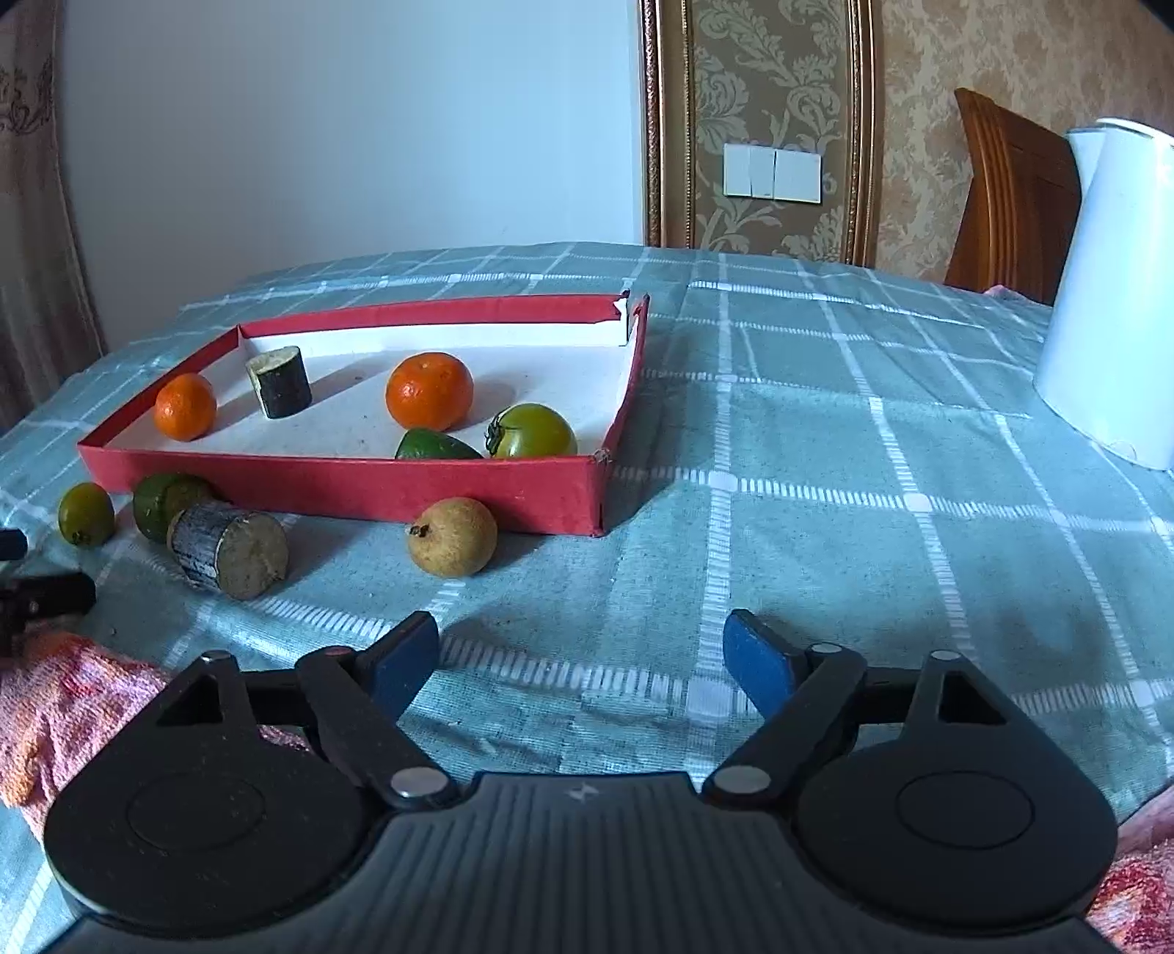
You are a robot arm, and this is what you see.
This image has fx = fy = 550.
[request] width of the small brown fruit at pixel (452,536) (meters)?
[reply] 0.031 m
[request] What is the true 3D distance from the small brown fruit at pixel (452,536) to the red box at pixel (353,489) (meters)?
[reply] 0.053 m
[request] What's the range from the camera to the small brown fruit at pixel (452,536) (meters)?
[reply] 0.175 m
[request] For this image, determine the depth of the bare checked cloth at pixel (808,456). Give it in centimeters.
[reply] 24.2 cm
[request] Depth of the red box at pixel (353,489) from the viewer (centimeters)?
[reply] 19.8 cm
